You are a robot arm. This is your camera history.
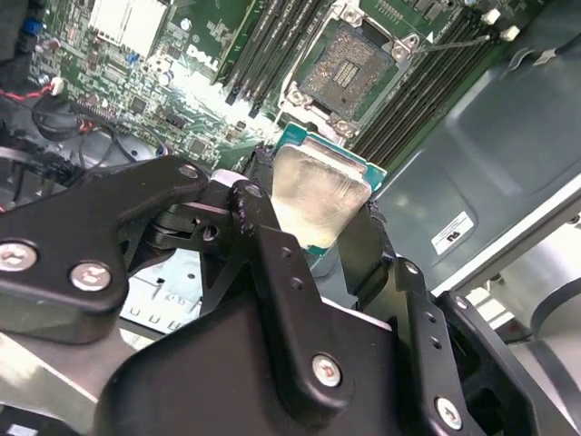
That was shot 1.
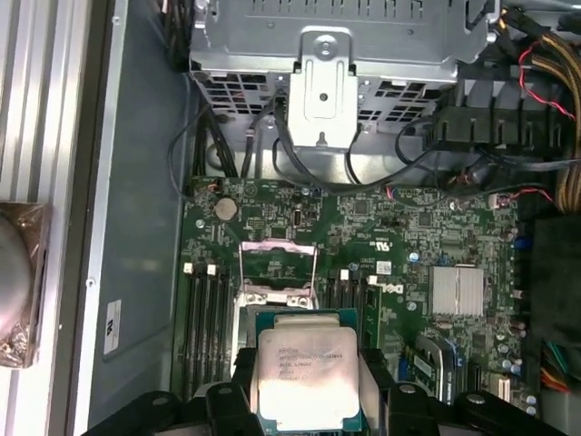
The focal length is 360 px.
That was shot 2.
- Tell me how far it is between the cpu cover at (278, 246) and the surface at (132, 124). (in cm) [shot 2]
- 16.2 cm
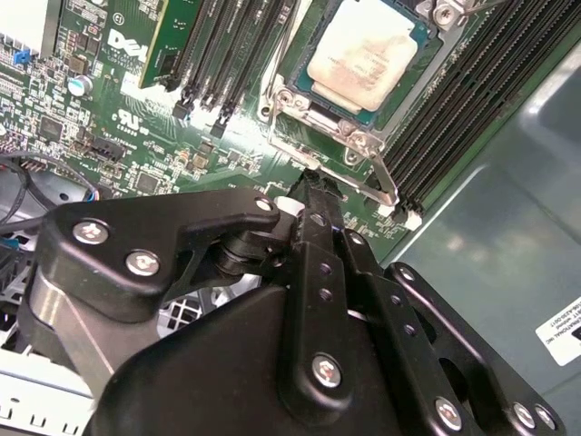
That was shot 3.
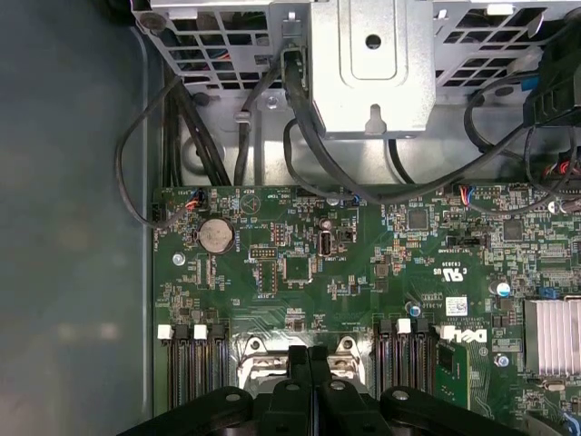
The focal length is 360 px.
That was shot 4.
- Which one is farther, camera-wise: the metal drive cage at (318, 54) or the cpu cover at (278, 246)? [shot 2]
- The cpu cover
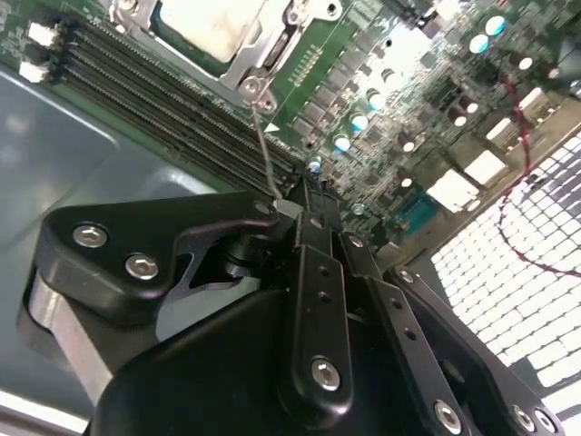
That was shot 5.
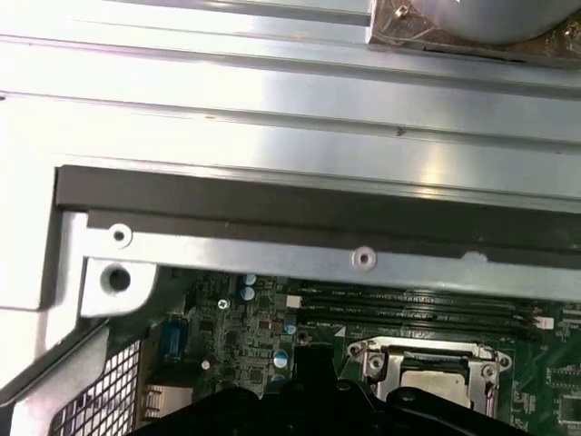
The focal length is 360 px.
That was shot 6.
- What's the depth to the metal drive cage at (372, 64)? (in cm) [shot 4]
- 14.0 cm
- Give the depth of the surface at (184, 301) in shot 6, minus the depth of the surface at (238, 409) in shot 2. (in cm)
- 9.5 cm
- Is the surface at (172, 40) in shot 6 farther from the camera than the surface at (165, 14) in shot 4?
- Yes
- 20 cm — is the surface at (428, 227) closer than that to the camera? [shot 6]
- Yes
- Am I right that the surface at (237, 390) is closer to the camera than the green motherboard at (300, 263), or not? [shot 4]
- Yes
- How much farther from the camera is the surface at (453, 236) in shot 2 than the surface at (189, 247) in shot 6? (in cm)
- 25.1 cm
